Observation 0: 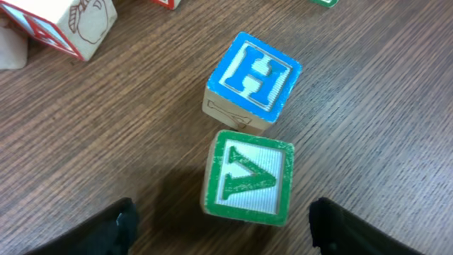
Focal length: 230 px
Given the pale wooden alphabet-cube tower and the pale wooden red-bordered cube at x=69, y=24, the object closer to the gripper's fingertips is the pale wooden alphabet-cube tower.
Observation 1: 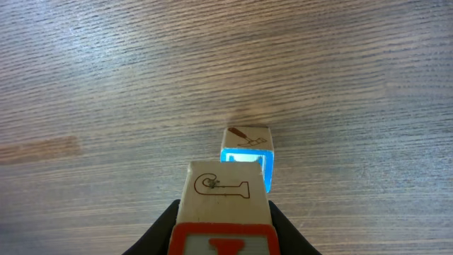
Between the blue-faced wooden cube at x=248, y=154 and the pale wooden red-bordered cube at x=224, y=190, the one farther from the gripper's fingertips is the blue-faced wooden cube.
